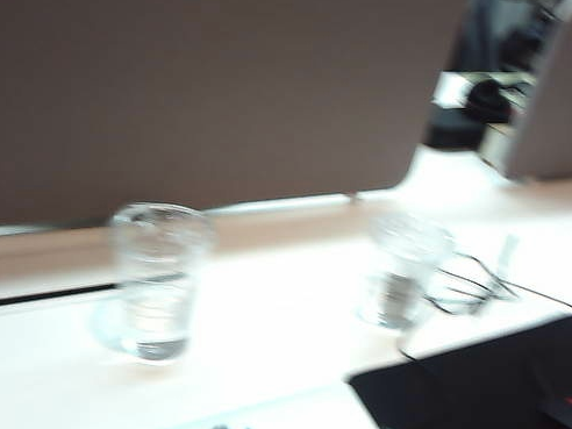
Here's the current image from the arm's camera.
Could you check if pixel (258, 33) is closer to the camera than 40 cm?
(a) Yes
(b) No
(b) No
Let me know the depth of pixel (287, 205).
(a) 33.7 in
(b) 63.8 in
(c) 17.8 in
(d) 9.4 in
(a) 33.7 in
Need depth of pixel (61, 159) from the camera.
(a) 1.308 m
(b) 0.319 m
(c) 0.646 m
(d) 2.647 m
(c) 0.646 m
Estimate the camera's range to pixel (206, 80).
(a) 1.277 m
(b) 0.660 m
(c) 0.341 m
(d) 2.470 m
(b) 0.660 m
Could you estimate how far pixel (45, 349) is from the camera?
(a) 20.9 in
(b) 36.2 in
(a) 20.9 in
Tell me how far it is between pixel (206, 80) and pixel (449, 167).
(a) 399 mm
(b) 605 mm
(b) 605 mm
